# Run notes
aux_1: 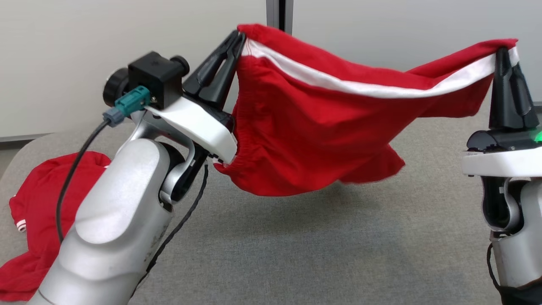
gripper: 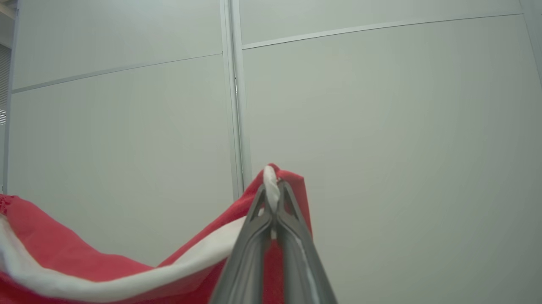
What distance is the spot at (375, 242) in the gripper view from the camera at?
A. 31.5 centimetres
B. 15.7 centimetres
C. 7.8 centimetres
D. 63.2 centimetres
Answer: D
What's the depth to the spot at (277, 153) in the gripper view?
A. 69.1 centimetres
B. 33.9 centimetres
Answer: A
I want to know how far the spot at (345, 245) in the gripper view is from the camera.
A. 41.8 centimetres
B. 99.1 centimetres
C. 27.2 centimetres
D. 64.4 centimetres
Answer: D
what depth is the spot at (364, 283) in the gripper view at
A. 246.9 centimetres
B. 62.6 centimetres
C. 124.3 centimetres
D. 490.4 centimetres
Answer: B
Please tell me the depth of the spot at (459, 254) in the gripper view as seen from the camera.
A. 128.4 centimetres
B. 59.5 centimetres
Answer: B
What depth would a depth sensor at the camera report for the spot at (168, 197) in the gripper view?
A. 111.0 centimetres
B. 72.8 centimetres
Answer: B
